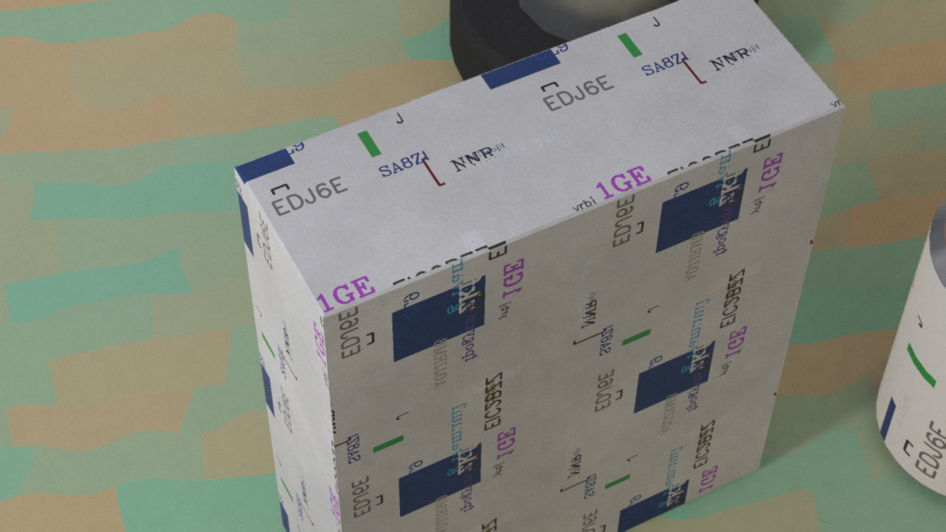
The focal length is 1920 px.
Tell me the distance from the viewpoint to the box seen at (542, 282). Measure in mm.
543 millimetres
Hey, which is nearer the camera, point (811, 267) or point (692, 334)?
point (692, 334)
Does the camera see point (267, 214) from a shorter distance than point (928, 244)?
yes
